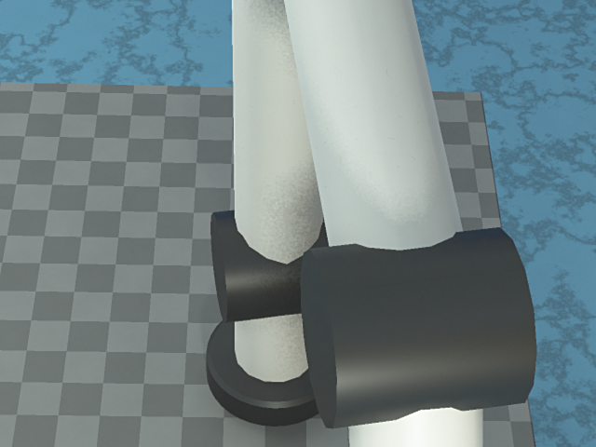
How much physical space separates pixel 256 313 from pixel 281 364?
0.088 metres

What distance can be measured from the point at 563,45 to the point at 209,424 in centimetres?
175.2

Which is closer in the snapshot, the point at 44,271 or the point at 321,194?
the point at 321,194

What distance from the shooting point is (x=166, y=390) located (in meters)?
1.342

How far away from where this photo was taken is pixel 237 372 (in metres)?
1.316

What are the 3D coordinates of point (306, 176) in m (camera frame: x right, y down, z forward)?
(0.007, -0.037, 1.151)

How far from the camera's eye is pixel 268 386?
130.5 cm

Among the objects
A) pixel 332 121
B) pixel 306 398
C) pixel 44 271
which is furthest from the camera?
pixel 44 271

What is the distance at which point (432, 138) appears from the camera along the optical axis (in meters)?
0.788

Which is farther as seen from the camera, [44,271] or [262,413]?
[44,271]

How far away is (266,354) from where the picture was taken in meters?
1.282

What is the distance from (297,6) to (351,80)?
64 millimetres

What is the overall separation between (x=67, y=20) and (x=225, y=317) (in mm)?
1758

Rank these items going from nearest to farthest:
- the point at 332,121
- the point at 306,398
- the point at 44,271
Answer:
the point at 332,121
the point at 306,398
the point at 44,271

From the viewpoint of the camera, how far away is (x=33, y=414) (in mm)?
1317

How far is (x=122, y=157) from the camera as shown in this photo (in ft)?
5.117

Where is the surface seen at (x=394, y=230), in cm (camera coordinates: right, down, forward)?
(5.0, 0.4, 75.4)

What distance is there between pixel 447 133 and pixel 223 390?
1.489 feet

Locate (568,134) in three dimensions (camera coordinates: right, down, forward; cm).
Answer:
(50.1, -16.5, 268.5)

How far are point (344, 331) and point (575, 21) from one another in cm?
231.8

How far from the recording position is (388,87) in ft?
2.585

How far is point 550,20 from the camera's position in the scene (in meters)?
2.925

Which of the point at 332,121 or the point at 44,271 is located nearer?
the point at 332,121
